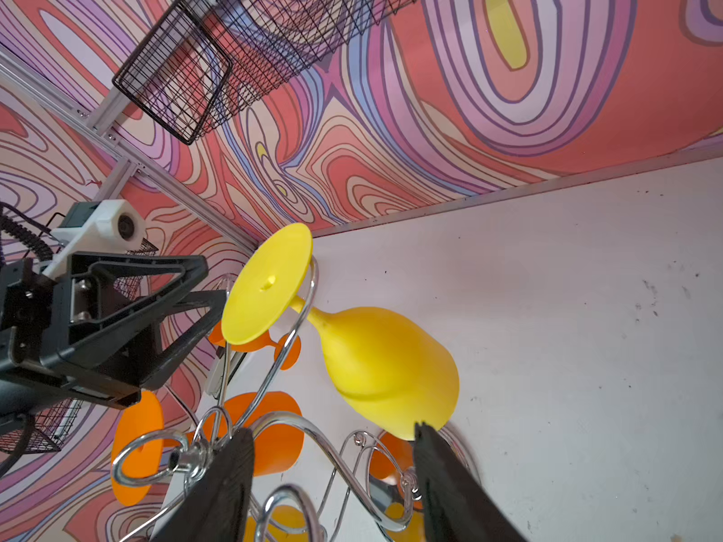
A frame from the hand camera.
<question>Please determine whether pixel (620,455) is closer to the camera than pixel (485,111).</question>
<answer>Yes</answer>
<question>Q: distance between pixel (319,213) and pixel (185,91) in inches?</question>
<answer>13.8 in</answer>
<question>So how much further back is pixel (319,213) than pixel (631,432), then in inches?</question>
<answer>15.8 in</answer>
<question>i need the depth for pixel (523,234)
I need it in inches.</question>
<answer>19.3 in</answer>
